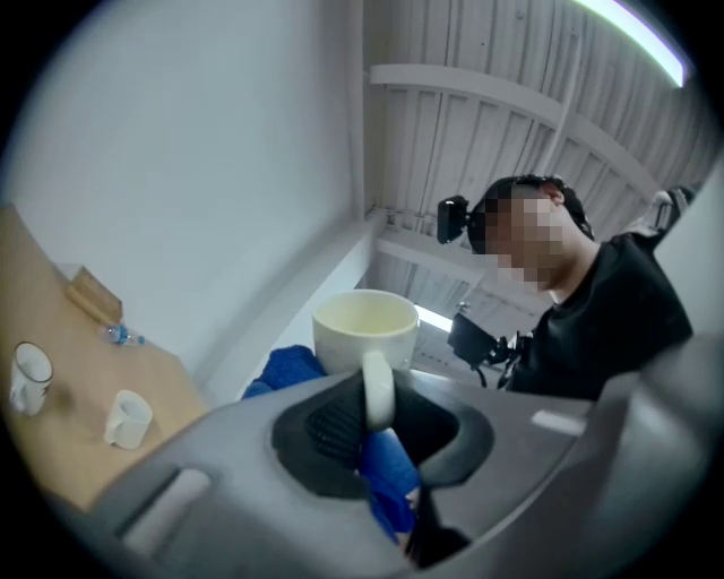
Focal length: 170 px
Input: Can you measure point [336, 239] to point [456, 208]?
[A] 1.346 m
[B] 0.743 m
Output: [A]
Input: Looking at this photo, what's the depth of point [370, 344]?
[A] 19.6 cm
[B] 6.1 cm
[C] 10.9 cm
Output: [C]
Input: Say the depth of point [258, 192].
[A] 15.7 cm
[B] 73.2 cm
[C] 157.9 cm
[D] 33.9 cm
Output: [B]
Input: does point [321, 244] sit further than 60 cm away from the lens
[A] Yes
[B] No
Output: [A]
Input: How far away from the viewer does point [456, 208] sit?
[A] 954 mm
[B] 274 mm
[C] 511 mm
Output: [B]
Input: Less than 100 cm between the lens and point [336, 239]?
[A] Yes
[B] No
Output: [B]
